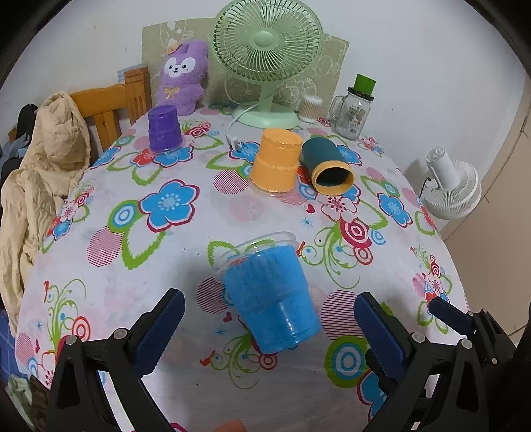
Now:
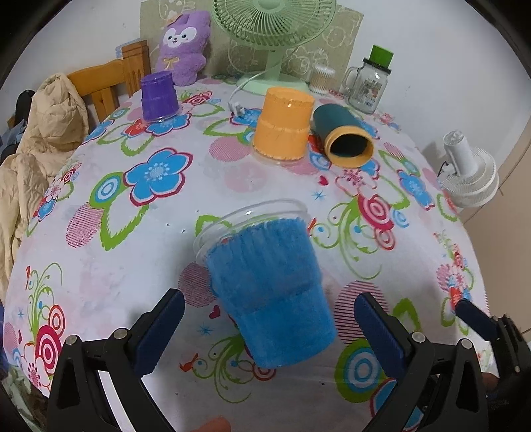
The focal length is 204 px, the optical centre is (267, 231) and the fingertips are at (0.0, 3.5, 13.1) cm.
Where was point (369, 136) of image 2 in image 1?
[351, 167]
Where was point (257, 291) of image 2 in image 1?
[264, 295]
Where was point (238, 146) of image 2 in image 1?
[238, 179]
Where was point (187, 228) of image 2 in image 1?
[200, 251]
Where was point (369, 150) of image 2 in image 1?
[350, 179]
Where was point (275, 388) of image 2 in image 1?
[277, 375]
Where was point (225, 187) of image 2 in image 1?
[230, 217]
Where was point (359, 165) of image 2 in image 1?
[342, 192]
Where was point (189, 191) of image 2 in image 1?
[199, 220]
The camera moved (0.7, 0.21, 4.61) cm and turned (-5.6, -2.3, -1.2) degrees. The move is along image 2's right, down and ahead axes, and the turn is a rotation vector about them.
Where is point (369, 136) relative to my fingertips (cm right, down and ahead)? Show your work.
Match in image 1: (351, 167)
Lens distortion: too large to triangulate
Depth ≈ 21.4 cm
Right of the camera ≈ 12.9 cm
Down from the camera ≈ -11.9 cm
From the fingertips = (right, down, depth) − fingertips = (12.9, -11.9, 21.4) − (0.0, 3.5, 13.1) = (12.9, -15.4, 8.3) cm
Would the fingertips close on that exact spot? no
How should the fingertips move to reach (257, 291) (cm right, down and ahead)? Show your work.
Match in image 1: (264, 295)
Lens distortion: too large to triangulate
Depth ≈ 9.2 cm
Right of the camera = (x − centre x) × depth ÷ focal length = (257 − 267) × 9.2 ÷ 204 = -0.5 cm
Down from the camera = (y − centre y) × depth ÷ focal length = (291 − 231) × 9.2 ÷ 204 = 2.7 cm
From the fingertips = (right, down, depth) − fingertips = (-0.5, 2.7, 9.2) − (0.0, 3.5, 13.1) = (-0.5, -0.8, -3.9) cm
Would the fingertips close on that exact spot? maybe
